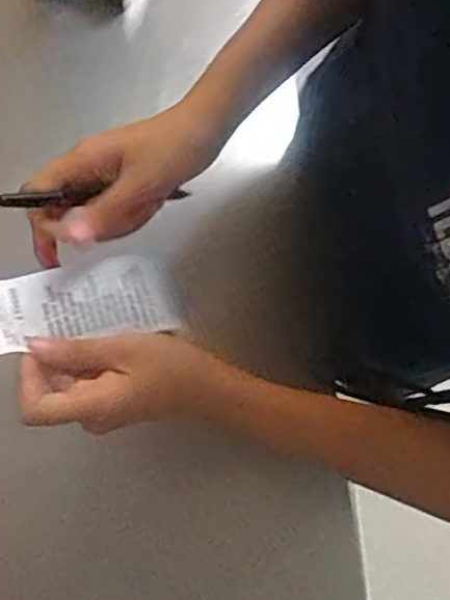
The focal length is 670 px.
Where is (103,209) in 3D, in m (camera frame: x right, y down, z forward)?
(-0.073, -0.054, 0.399)

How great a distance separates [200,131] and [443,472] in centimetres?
26.0

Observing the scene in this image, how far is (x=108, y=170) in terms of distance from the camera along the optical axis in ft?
1.34

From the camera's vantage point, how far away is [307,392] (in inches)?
17.15

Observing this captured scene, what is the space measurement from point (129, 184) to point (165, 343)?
0.10 meters

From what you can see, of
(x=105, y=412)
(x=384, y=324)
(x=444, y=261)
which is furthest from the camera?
(x=384, y=324)

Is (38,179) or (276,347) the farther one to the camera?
(276,347)

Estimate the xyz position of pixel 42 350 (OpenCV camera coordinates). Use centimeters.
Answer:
(-11.1, 3.1, 39.5)

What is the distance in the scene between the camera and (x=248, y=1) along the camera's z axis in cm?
75.2

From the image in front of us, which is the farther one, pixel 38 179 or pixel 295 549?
pixel 295 549

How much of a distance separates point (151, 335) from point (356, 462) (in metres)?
0.16

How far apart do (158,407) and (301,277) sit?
244 mm

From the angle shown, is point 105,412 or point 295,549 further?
point 295,549

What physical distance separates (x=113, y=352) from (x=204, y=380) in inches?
2.36

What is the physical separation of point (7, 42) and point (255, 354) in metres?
0.41

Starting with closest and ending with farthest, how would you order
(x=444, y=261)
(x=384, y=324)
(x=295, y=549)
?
(x=444, y=261) → (x=384, y=324) → (x=295, y=549)

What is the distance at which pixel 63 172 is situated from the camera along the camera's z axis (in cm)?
40.6

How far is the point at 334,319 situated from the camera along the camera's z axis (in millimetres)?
602

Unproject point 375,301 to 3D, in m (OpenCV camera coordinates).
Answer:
(0.132, 0.003, 0.602)

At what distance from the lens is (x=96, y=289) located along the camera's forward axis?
41.6cm

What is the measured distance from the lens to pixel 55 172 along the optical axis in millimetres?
406

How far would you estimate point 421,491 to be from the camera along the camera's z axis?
1.368 ft

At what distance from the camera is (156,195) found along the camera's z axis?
1.366 ft
